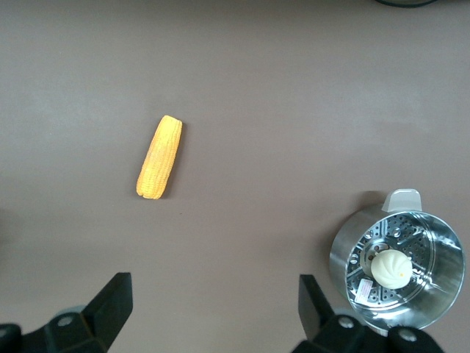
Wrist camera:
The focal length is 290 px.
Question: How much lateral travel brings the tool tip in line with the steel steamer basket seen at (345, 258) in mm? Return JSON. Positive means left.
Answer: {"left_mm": -215}

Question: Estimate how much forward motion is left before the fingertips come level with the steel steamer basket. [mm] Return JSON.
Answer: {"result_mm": 346}

